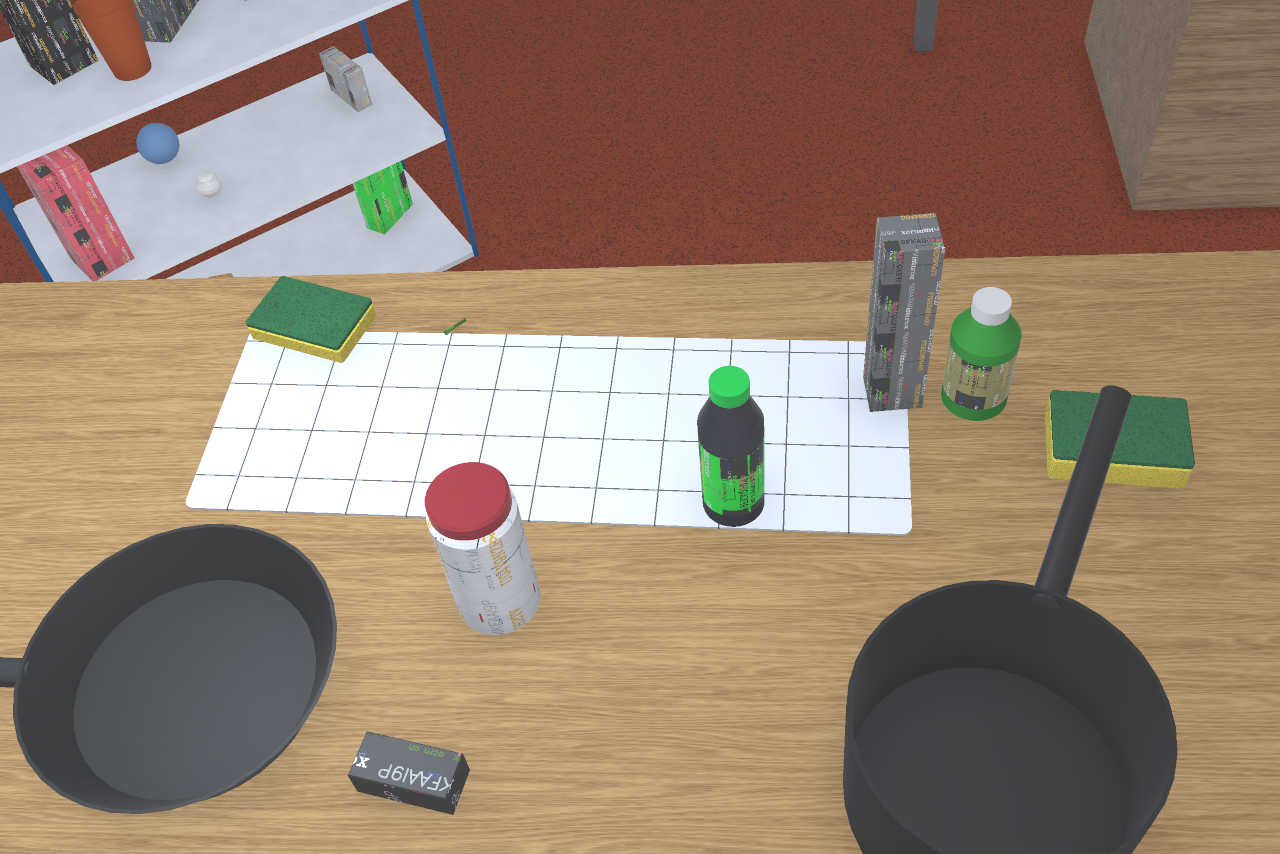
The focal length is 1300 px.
At what distance from the camera does the bottle @ [731, 450] appear?
38.1 inches
Which one is more distant from the lens: pixel [894, 310] or pixel [967, 253]?
pixel [967, 253]
Distance of the pot @ [1010, 708] from the lens?
36.6 inches
Which object has the greater depth, the jar @ [482, 547] or pixel [418, 542]?
pixel [418, 542]
Ranking pixel [119, 672] and pixel [311, 319] by distance from the camera, which comes out farther?
pixel [311, 319]
how far away is pixel [1128, 779] from the camera in this shot
34.6 inches
